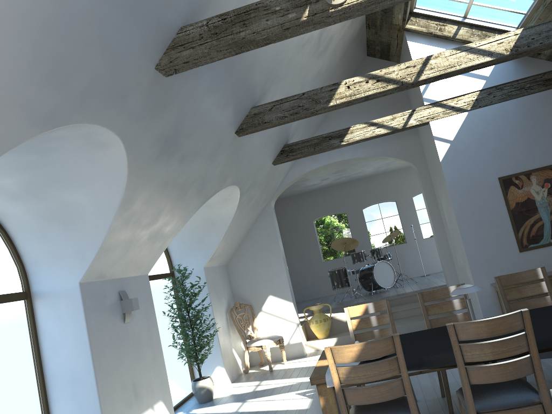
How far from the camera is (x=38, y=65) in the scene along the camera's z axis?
2.49 m

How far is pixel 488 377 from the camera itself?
279 cm

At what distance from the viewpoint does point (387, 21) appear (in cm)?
683

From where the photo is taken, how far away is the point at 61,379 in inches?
166

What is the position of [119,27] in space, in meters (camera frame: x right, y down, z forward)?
(-0.93, -1.06, 2.84)

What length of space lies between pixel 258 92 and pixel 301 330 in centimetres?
468

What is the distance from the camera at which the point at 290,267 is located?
1350cm

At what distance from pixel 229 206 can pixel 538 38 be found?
431 cm

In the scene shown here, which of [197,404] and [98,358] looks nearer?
[98,358]

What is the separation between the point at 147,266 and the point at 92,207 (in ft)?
4.84

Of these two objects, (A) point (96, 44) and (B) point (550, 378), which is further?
(B) point (550, 378)

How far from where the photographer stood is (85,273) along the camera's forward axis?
4257mm

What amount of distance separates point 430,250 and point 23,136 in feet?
38.1

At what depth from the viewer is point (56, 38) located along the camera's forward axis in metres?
2.49

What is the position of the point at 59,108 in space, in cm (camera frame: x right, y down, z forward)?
(-127, -58, 280)

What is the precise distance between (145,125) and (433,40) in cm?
489

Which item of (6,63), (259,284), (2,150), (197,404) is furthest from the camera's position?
(259,284)

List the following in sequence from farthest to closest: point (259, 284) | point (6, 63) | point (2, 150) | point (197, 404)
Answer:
point (259, 284)
point (197, 404)
point (2, 150)
point (6, 63)

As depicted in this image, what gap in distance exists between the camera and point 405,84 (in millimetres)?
4960

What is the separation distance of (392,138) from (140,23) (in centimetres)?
588

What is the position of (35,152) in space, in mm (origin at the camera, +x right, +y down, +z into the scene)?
(-1728, -390, 3440)

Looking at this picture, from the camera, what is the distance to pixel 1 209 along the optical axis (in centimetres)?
408
